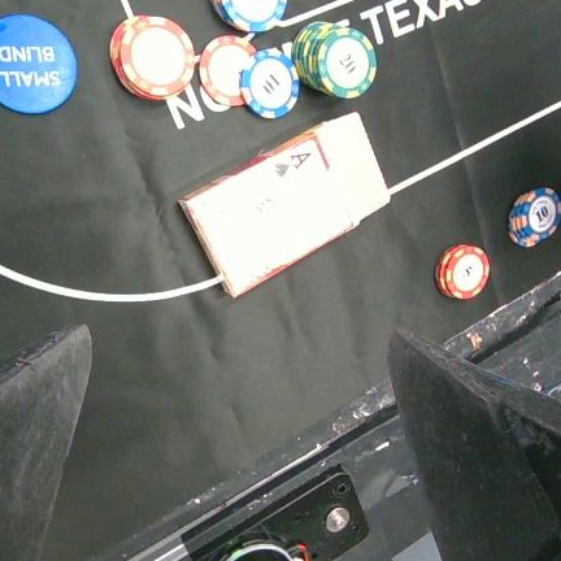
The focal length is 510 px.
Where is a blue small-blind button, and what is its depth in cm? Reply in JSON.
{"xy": [27, 61], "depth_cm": 26.3}
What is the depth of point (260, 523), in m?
0.369
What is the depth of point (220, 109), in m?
0.305
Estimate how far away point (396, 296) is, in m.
0.374
